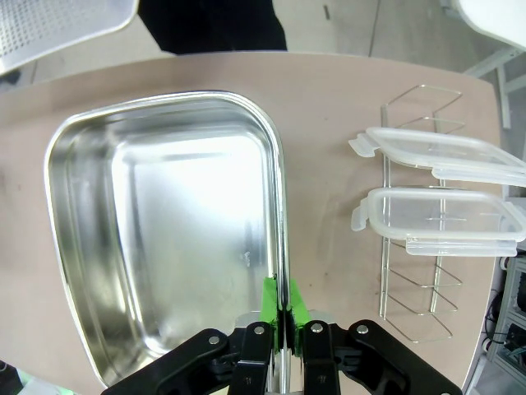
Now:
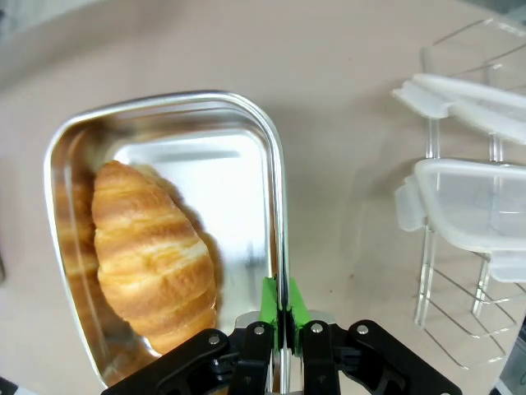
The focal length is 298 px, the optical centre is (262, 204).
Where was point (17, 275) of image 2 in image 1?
[56, 272]
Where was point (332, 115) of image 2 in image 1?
[311, 158]
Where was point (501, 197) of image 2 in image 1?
[447, 216]
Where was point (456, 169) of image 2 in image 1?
[405, 195]
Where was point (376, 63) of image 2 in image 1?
[343, 121]
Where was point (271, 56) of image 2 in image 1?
[270, 116]
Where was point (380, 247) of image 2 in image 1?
[348, 252]
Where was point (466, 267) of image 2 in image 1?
[419, 270]
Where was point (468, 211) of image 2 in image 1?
[418, 226]
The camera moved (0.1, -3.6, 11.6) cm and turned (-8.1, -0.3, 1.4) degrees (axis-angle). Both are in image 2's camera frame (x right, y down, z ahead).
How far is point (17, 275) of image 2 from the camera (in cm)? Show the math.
Match in image 1: (56, 272)
Lens distortion: too large to triangulate
Depth by eye ≈ 30.8 cm
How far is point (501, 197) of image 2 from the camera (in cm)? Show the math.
Match in image 1: (447, 216)
Lens distortion: too large to triangulate
Depth by eye ≈ 26.3 cm
